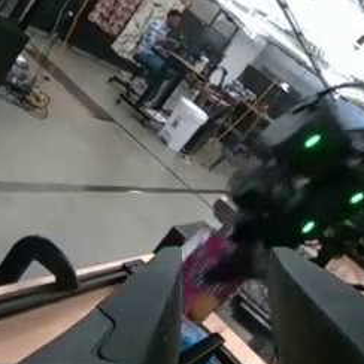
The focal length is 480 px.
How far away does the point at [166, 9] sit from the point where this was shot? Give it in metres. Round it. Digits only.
5.25
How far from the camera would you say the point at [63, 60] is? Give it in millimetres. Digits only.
5643
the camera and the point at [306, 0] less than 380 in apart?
yes
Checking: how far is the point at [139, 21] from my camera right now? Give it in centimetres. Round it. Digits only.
520
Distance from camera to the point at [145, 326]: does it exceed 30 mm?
yes
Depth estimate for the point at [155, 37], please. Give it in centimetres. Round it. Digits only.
545
